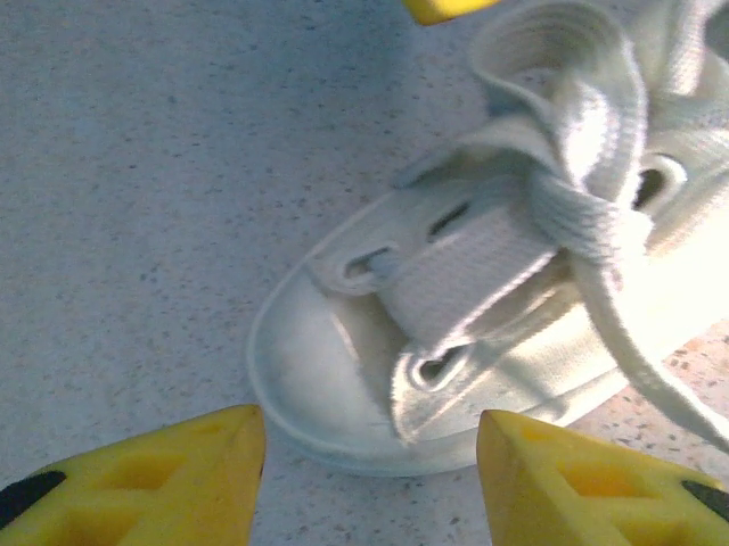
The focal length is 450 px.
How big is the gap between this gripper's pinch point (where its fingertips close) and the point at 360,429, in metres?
0.048

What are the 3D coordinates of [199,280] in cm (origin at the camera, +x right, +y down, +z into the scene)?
(-8.7, 0.4, 23.3)

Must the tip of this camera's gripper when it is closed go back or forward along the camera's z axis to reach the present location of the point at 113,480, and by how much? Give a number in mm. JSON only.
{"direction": "back", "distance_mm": 27}

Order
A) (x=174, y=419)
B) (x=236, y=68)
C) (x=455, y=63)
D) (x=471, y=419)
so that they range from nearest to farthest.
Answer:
(x=471, y=419) → (x=455, y=63) → (x=174, y=419) → (x=236, y=68)

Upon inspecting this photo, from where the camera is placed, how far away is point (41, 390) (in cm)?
26.3

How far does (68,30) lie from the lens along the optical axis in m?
0.321

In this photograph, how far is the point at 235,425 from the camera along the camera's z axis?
8.0 cm

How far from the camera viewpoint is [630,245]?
78 mm

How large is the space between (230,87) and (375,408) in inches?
7.96

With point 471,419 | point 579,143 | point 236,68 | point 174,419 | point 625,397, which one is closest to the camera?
point 579,143

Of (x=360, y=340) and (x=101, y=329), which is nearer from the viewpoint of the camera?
(x=360, y=340)

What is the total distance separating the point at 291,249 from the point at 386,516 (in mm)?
124

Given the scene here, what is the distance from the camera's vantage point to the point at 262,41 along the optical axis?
24.7 centimetres

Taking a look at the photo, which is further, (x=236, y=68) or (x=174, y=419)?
(x=236, y=68)

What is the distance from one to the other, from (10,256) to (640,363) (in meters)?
0.364

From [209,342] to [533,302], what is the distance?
16.8 centimetres

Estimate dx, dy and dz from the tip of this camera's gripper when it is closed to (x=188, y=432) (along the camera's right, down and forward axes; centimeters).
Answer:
(-3.2, -0.6, -1.5)

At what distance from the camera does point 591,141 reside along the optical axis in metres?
0.082

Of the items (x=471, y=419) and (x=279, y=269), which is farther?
(x=279, y=269)

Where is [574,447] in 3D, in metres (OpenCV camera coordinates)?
(0.035, 0.029, 0.073)

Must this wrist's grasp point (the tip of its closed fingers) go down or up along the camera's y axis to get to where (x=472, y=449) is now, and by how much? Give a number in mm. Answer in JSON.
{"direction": "down", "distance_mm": 21}

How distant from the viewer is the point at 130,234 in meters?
0.259

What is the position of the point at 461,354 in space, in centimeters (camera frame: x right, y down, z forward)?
(2.8, 2.4, 12.7)

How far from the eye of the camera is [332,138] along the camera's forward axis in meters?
0.218

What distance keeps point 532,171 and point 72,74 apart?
347 millimetres

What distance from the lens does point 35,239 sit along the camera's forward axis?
0.292 m

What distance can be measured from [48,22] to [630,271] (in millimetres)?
427
